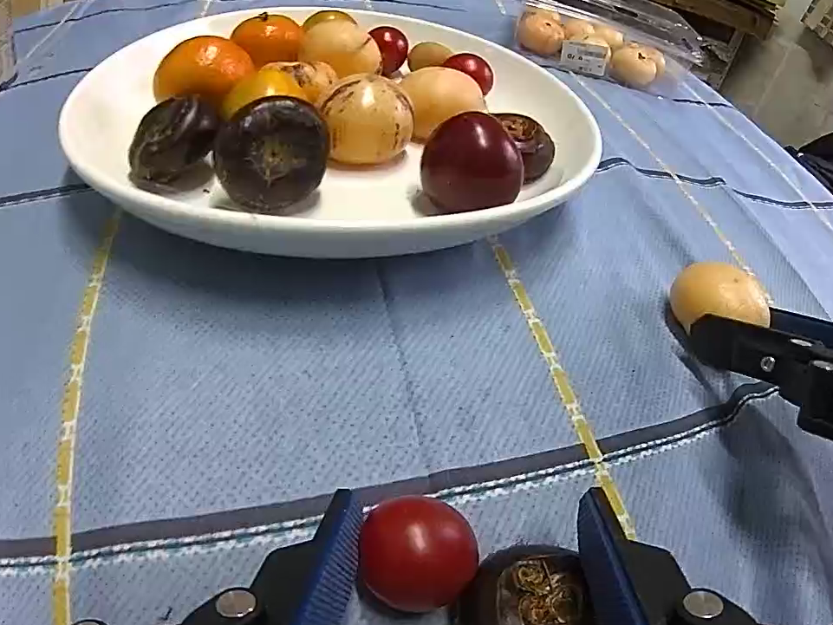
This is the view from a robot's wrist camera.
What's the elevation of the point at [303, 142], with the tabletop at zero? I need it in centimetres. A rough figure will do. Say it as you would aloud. four centimetres
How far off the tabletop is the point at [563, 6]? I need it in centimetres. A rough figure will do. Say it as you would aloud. four centimetres
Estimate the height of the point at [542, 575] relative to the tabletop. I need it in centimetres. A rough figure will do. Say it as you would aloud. two centimetres
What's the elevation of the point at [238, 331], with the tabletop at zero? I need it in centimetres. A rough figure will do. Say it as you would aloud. zero centimetres
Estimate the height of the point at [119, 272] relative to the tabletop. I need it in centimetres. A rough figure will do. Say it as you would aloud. zero centimetres
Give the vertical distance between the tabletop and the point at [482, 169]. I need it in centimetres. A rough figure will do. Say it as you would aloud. three centimetres
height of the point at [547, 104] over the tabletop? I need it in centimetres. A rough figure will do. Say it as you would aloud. two centimetres
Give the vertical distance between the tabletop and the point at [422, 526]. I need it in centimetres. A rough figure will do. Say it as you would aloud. two centimetres
